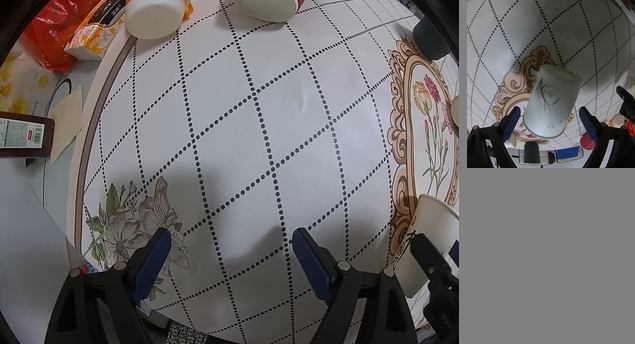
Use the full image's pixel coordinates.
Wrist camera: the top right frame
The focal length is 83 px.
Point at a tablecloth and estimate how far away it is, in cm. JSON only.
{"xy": [496, 50], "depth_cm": 9.8}
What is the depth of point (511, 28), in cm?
8.4
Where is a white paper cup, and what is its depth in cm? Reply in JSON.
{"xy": [552, 102], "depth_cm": 8.5}
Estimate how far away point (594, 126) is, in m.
0.068
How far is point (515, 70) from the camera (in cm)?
12.1
